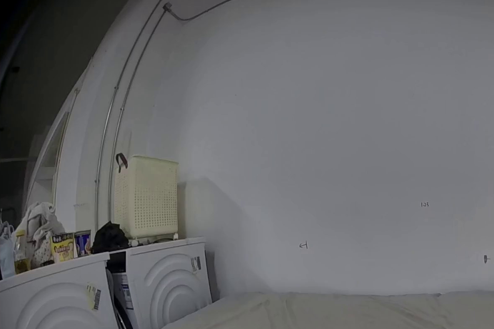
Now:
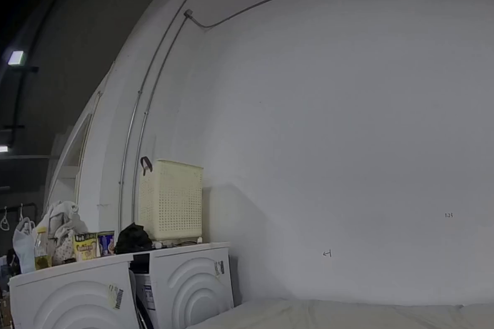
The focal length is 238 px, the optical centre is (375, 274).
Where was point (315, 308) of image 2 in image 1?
[293, 300]
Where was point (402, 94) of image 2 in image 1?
[379, 84]
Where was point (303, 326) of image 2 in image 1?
[281, 319]
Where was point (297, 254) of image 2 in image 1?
[273, 247]
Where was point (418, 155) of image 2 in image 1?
[393, 145]
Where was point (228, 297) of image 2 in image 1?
[206, 293]
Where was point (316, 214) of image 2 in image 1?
[291, 206]
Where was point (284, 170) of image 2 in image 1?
[259, 163]
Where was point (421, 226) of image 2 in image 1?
[397, 215]
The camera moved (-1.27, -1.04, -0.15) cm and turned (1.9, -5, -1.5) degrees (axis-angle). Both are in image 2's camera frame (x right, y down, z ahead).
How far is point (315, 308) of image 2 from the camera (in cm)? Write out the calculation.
Match in image 1: (293, 300)
Lens distortion: small
Corrected for the turn = (293, 300) rotated by (-1.9, 5, 1.5) degrees = (315, 305)
Disparity in y = 305 - 308 = -3 px, too small to triangulate
Estimated depth ≈ 109.6 cm
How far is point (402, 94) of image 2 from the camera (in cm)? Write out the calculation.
Match in image 1: (379, 84)
Lens distortion: too large to triangulate
Estimated depth ≈ 106.3 cm
